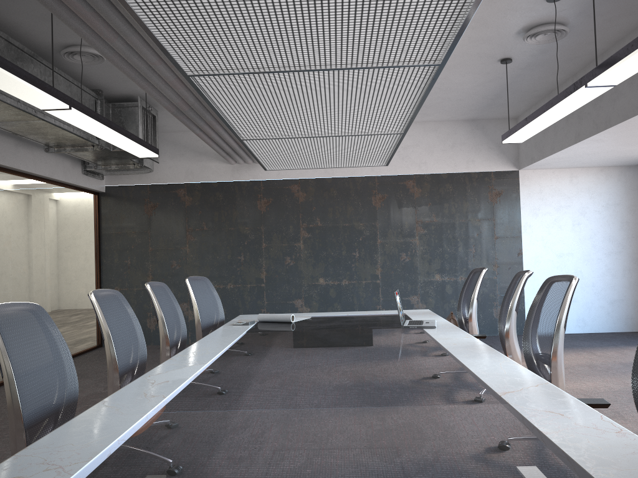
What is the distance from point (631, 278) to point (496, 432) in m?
7.91

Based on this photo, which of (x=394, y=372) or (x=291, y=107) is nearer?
(x=394, y=372)

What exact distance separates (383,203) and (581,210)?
9.98ft

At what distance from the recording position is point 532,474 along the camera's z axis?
1421mm

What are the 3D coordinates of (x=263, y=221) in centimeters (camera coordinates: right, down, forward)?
(-88, -27, 867)

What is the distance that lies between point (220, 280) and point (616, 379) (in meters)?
5.57

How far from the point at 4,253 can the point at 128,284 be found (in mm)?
2575

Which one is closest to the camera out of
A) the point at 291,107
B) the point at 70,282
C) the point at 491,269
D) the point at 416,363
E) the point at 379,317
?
the point at 416,363

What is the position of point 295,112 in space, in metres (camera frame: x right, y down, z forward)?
(-0.16, -0.87, 3.79)

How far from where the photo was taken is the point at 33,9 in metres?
4.37

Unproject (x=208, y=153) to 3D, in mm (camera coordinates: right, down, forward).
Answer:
(-1746, -1353, 8725)

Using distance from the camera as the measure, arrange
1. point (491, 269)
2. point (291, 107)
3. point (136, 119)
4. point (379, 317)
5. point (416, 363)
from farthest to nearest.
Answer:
1. point (491, 269)
2. point (136, 119)
3. point (379, 317)
4. point (291, 107)
5. point (416, 363)

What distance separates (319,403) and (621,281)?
25.6 ft

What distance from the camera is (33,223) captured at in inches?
271

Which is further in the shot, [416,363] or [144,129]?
[144,129]

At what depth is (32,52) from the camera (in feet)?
16.4

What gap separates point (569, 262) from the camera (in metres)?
8.49

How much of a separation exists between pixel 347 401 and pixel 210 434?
1.95 ft

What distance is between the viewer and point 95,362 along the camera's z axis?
735cm

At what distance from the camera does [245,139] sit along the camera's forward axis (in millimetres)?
4518

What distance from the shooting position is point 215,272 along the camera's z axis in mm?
8669

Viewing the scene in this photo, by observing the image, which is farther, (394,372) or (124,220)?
(124,220)

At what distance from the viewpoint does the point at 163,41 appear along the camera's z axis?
2.48 meters
